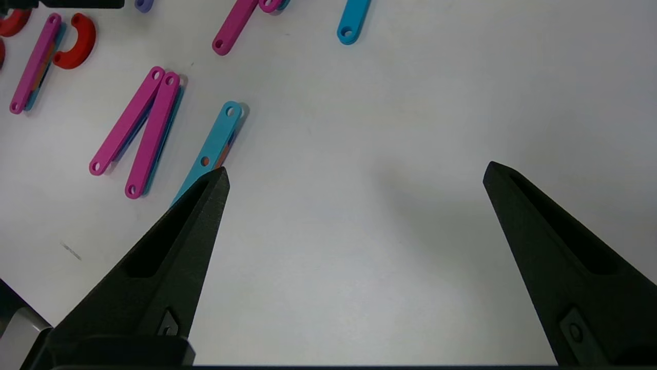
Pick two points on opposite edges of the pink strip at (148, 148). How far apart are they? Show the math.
Physical size ≈ 12.9 cm
Edge pixels: (132, 198), (173, 73)
Apparent size = √((173 - 132)² + (198 - 73)²) = 132 px
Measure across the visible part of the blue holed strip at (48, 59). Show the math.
Physical size ≈ 11.5 cm
Edge pixels: (26, 111), (64, 24)
Apparent size = √((64 - 26)² + (111 - 24)²) = 95 px
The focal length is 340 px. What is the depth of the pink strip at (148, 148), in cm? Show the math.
Distance from the camera = focal length · physical size / apparent size = 340 · 12.9 / 132 = 33.2 cm
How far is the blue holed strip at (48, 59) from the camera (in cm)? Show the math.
Distance from the camera = focal length · physical size / apparent size = 340 · 11.5 / 95 = 41.2 cm
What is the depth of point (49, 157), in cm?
38.0
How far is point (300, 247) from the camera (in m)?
0.270
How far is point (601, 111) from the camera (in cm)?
22.4
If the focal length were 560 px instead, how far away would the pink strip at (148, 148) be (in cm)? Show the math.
Distance from the camera = focal length · physical size / apparent size = 560 · 12.9 / 132 = 54.7 cm
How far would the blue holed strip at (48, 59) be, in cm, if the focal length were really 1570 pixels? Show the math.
Distance from the camera = focal length · physical size / apparent size = 1570 · 11.5 / 95 = 190.1 cm
